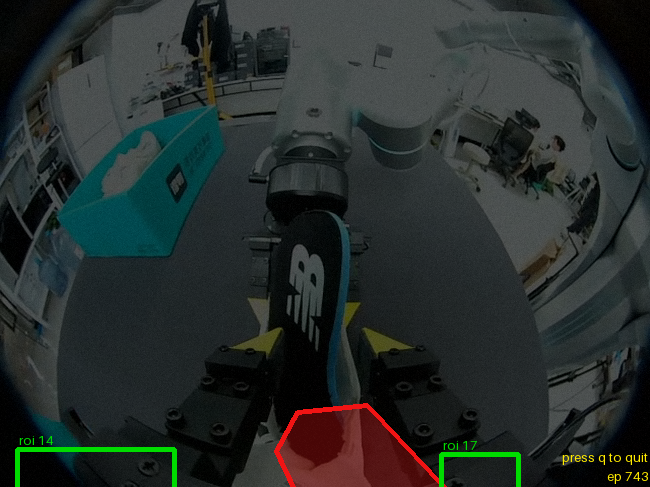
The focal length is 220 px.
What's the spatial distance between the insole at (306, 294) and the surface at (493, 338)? That's roughly 318 mm.
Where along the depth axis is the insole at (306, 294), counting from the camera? Estimated at 113 mm.
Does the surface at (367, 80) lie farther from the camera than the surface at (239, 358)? Yep.
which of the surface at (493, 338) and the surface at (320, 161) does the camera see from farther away The surface at (493, 338) is further away.
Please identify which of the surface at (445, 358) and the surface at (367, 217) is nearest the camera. The surface at (445, 358) is closer to the camera.
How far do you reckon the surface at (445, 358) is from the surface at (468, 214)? About 331 mm apart.
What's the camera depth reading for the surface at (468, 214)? It's about 401 mm away.
